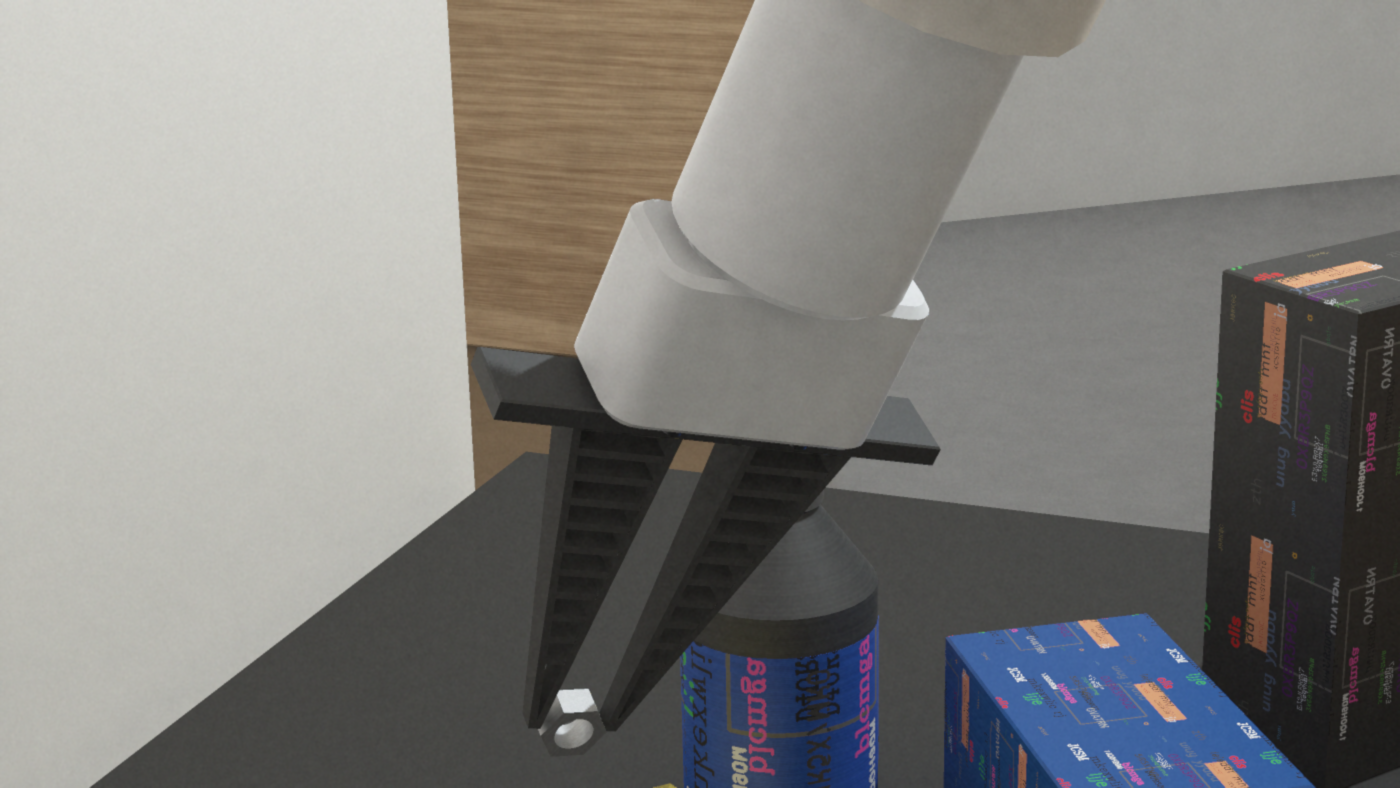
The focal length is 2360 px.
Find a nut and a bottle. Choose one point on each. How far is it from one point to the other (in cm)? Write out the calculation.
Nut: at (576, 731), depth ≈ 62.4 cm
Bottle: at (788, 671), depth ≈ 75.0 cm
Gap across the image ≈ 6.1 cm
Depth gap = 75.0 - 62.4 = 12.6 cm
Total distance = √(gap across the image² + depth gap²) = √(6.1² + 12.6²) = 14.0 cm
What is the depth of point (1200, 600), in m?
0.978
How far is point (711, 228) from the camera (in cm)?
52.0
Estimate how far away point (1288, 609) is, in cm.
81.7
